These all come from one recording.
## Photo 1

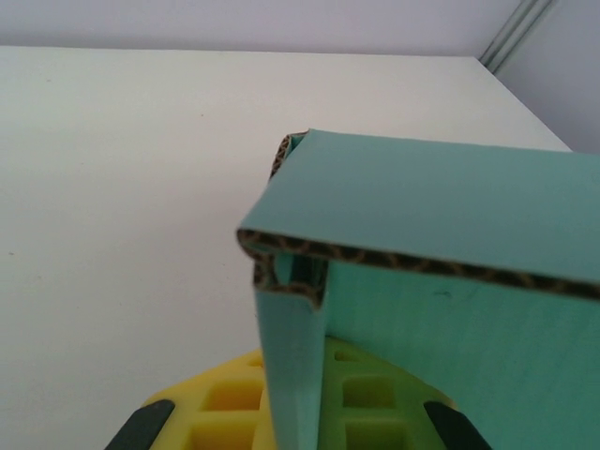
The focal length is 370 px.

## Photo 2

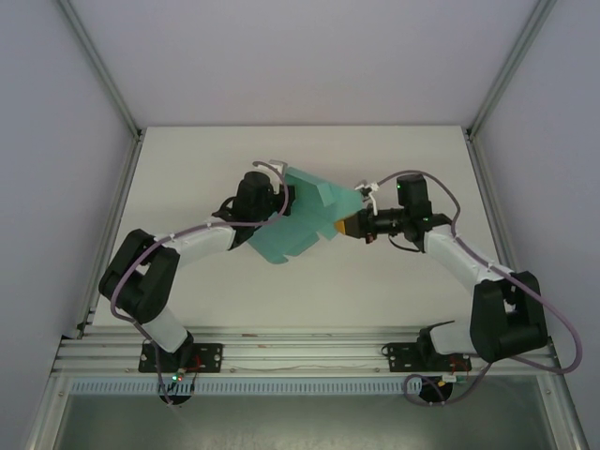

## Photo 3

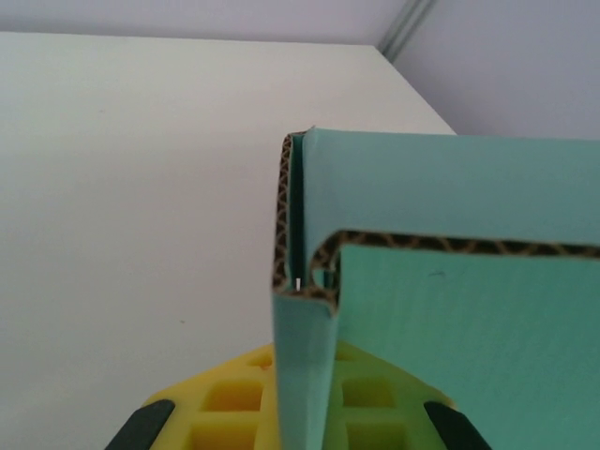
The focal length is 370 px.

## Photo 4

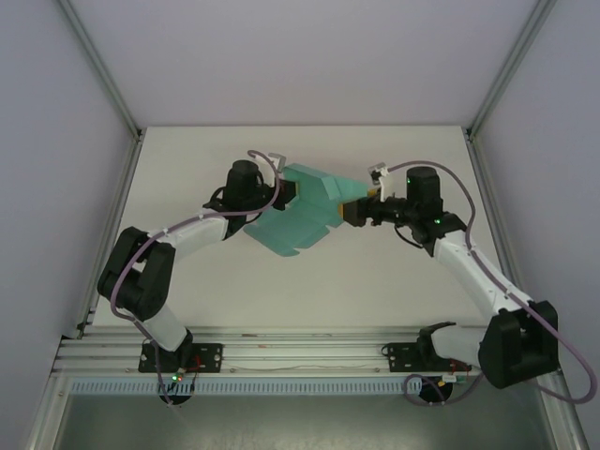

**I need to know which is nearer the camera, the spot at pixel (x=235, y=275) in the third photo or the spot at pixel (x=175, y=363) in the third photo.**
the spot at pixel (x=175, y=363) in the third photo

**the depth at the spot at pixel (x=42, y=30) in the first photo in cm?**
33.8 centimeters

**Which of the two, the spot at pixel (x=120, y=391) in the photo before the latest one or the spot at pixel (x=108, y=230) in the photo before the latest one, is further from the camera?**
the spot at pixel (x=108, y=230) in the photo before the latest one

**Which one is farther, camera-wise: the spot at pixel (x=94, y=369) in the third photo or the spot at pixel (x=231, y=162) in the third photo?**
the spot at pixel (x=231, y=162) in the third photo

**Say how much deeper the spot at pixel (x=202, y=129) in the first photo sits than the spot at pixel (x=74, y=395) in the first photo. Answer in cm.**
14.2 centimeters

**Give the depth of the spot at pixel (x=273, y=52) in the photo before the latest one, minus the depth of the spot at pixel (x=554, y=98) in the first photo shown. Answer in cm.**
-7.7 centimeters

